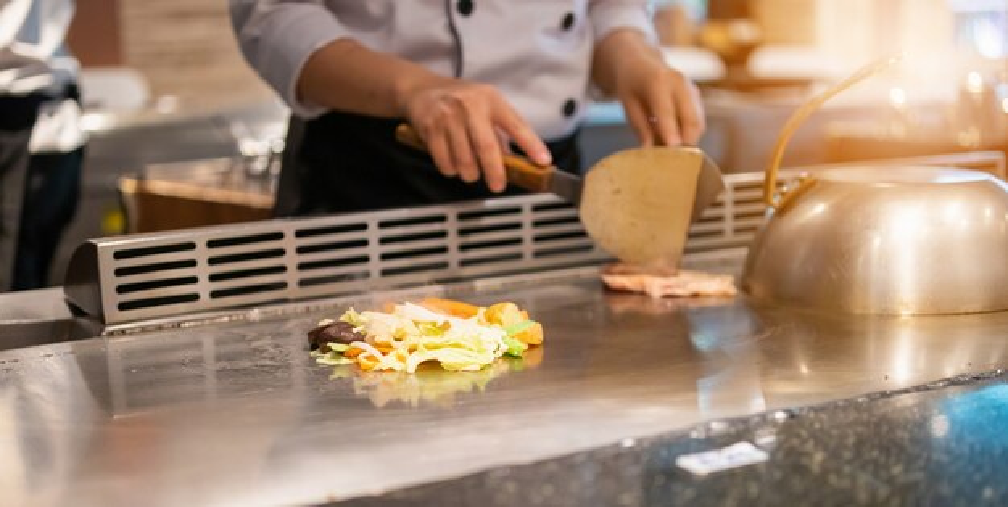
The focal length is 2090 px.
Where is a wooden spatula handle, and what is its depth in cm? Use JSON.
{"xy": [511, 163], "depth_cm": 225.9}
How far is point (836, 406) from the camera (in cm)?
180.6
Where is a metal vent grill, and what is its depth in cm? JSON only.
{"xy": [374, 250], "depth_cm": 227.4}
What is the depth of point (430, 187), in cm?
253.7
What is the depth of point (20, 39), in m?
2.966
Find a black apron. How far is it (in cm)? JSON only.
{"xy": [374, 168], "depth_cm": 254.0}
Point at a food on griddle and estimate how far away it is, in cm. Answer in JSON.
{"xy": [425, 337], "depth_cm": 196.9}
